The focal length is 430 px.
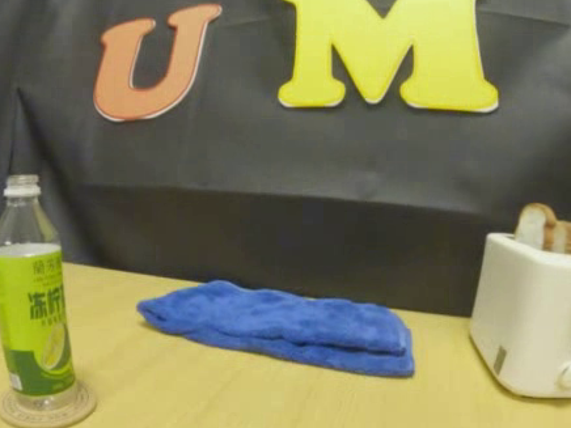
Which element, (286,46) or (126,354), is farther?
(286,46)

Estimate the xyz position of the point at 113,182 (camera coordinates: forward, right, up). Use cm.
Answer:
(78.1, -33.8, 8.1)

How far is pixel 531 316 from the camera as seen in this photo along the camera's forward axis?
1.156 feet

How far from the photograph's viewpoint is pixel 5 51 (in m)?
0.752

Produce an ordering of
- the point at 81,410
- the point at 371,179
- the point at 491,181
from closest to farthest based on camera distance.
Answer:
the point at 81,410 < the point at 491,181 < the point at 371,179

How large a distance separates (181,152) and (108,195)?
0.630 feet

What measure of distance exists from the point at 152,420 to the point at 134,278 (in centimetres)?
49.8

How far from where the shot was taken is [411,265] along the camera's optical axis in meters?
0.614

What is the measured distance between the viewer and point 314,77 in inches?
26.06

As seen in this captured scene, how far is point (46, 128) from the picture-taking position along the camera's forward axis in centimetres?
82.8

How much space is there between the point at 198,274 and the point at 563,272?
0.586 metres

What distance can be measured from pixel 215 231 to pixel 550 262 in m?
0.530

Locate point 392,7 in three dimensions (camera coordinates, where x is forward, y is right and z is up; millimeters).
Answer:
(605, 179, 403)

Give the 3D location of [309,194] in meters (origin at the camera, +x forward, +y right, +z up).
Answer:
(0.658, 0.038, 0.036)

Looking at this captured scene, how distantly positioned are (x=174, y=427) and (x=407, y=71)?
2.031 feet

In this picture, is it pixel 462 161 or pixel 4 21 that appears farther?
pixel 4 21

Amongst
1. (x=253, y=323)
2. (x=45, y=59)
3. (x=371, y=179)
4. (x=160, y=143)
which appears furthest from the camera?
(x=45, y=59)

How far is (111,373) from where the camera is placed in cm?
36.2

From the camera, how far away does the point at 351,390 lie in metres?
0.370

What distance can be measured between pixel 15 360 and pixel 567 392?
0.522 m

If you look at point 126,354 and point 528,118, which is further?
point 528,118

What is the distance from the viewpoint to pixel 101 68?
81.4 centimetres

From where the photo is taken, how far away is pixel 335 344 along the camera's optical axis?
453 millimetres
